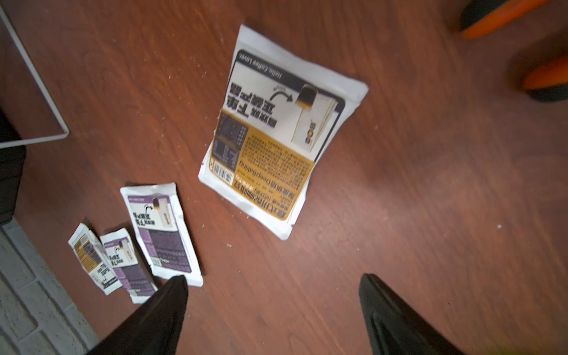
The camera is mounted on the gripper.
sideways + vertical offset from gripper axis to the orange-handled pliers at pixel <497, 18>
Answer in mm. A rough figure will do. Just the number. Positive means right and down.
[86, -104]

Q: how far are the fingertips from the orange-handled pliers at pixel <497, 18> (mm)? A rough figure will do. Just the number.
138

